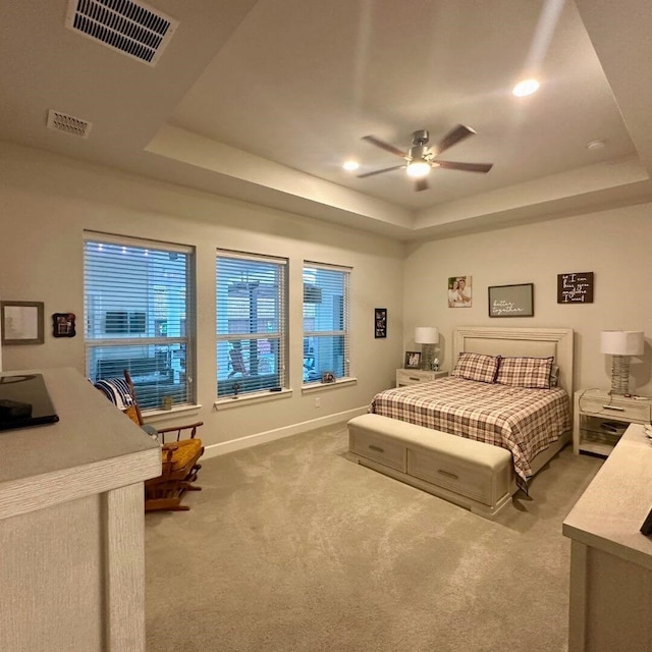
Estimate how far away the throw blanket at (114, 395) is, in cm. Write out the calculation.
Edges: (96, 380), (127, 408)
Actual size ≈ 30.2 cm
Size in the image = √((127 − 96)² + (408 − 380)²) = 42 px
Focal length ≈ 370 px
Depth = focal length × actual size ÷ size in the image = 370 × 30.2 ÷ 42 = 266.0 cm
